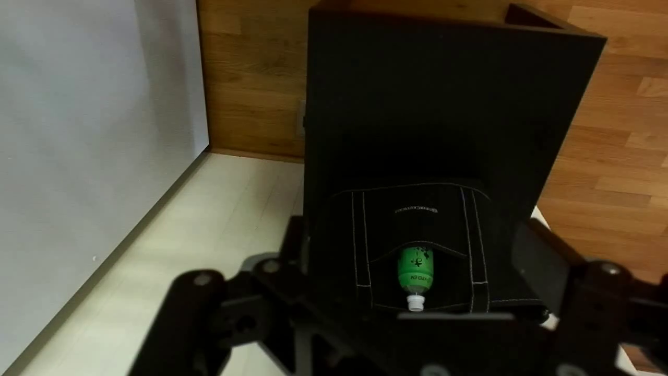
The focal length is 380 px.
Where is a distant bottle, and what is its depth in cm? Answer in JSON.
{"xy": [415, 271], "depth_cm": 68.0}
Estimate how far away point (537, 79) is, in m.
0.73
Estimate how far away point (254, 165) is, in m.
1.40
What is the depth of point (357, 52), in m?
0.73
